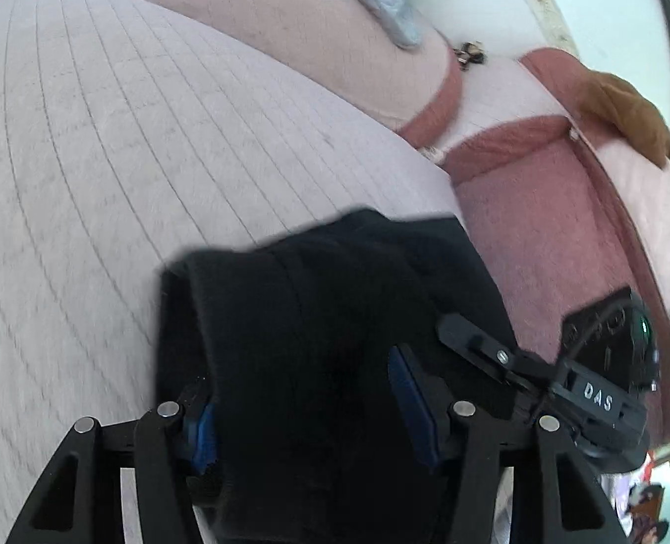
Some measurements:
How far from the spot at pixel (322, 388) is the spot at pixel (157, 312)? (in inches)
Somewhere around 3.7 inches.
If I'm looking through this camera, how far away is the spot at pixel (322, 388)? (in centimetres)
Looks like 13.1 centimetres.
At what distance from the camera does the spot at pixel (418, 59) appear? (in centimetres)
Maybe 42.5 centimetres.
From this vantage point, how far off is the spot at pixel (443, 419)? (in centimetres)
7.3 centimetres from the camera.
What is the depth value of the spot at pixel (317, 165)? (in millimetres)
Somewhere near 303 millimetres.
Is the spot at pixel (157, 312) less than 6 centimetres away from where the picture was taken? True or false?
false
